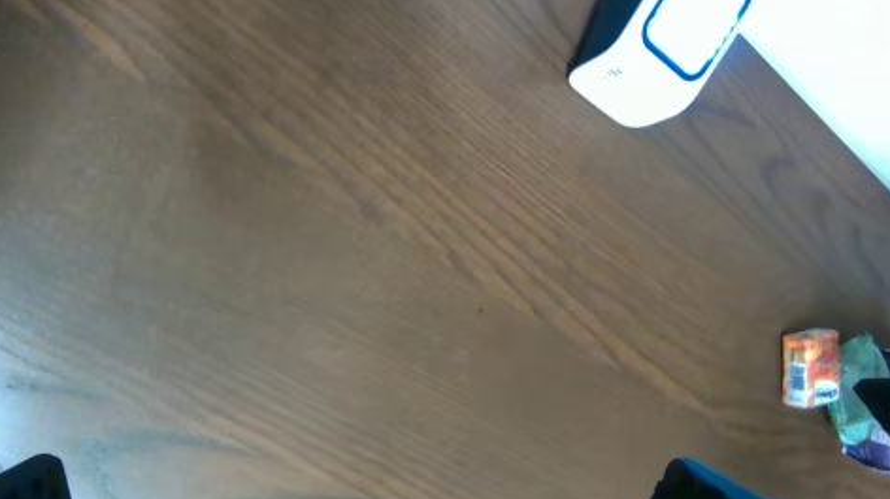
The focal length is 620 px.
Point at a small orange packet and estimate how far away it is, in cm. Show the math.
Pixel: (811, 347)
Endpoints: (811, 330), (811, 407)
Size in pixels = 407 - 330 = 77 px
Actual size ≈ 8.0 cm
Distance from the camera = focal length · actual size / size in pixels = 620 · 8.0 / 77 = 64.4 cm
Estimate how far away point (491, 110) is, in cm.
47.9
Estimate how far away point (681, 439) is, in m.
0.583
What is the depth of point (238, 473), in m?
0.413
